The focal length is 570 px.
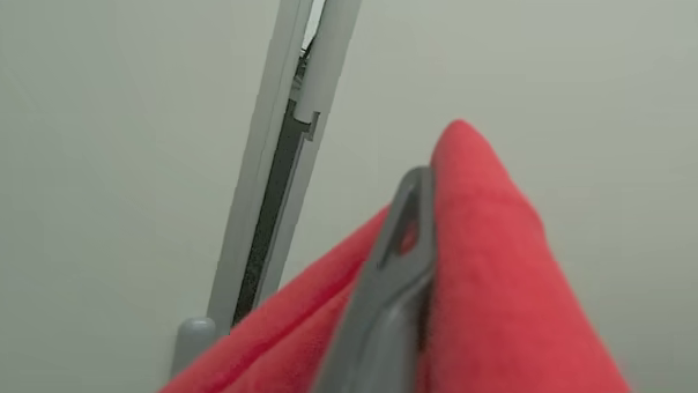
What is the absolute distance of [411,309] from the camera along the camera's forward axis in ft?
0.229

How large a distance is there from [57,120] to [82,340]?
0.242 meters

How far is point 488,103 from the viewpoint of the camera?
657mm

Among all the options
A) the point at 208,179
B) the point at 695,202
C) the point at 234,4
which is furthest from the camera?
the point at 695,202

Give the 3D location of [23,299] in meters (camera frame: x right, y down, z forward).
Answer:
(-0.320, 0.101, 0.625)

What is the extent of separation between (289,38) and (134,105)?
159 mm

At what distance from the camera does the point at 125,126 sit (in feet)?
1.892

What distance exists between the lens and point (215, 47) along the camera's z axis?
565mm

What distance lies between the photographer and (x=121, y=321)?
662 mm

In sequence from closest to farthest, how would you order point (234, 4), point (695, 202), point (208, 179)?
point (234, 4) < point (208, 179) < point (695, 202)

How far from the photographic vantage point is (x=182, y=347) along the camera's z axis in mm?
687

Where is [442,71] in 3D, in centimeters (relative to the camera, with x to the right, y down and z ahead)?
(10.4, -14.2, 62.7)

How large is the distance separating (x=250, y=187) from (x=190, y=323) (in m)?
0.172

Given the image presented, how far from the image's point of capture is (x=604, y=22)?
646mm

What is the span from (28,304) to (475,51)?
535 mm

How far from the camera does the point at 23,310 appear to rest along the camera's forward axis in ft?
2.061

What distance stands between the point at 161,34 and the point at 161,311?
30.3 cm

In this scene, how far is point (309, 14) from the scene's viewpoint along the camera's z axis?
57.8 cm

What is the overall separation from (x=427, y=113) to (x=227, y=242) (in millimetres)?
263

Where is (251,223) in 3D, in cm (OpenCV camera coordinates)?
(-10.6, 2.9, 65.5)

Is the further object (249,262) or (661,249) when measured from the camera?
(661,249)

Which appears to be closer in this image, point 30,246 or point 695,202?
point 30,246

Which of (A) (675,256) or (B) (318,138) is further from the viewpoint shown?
(A) (675,256)
